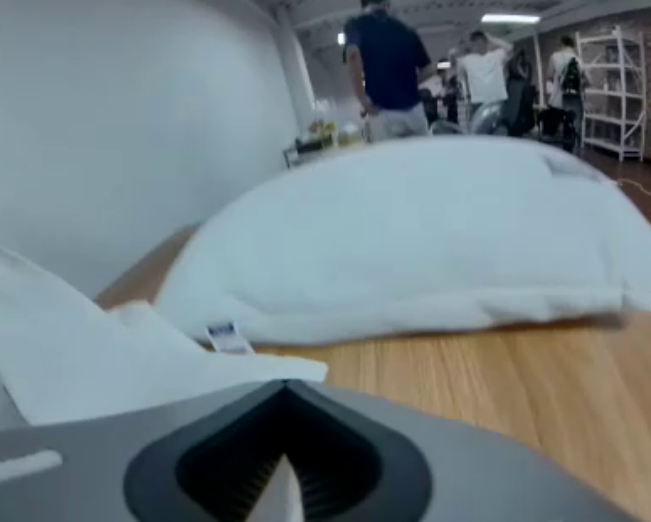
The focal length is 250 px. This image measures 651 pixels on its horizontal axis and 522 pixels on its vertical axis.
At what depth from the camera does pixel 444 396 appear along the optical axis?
0.205 metres

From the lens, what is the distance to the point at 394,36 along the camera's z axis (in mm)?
1161

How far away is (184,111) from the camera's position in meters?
1.359

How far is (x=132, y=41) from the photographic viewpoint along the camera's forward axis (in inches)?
34.61

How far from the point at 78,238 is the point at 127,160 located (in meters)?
0.471

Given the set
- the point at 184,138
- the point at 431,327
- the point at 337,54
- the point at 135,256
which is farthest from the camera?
the point at 337,54

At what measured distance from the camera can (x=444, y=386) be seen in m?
0.213

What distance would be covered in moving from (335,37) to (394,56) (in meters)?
5.043

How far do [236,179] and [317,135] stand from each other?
1.767 metres

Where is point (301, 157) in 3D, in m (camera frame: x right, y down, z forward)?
(-0.179, -0.849, 1.987)

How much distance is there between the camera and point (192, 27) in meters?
1.354

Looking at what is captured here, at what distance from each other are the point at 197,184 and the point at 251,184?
78.2 centimetres

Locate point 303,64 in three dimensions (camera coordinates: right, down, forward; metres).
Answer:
(-0.272, -3.285, 3.624)

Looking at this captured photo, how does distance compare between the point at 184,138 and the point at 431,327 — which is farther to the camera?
the point at 184,138

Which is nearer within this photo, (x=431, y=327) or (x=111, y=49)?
(x=431, y=327)

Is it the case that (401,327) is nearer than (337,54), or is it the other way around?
(401,327)

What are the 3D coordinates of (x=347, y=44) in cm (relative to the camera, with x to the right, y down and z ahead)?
(16.6, -125.0, 122.2)

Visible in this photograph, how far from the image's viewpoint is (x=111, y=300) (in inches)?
21.02

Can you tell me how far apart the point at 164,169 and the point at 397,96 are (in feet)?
4.700

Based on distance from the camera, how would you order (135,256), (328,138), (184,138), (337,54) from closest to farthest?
1. (135,256)
2. (184,138)
3. (328,138)
4. (337,54)

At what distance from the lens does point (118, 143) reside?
2.974 ft

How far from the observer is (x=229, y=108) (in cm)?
190.2

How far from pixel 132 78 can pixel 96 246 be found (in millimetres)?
933
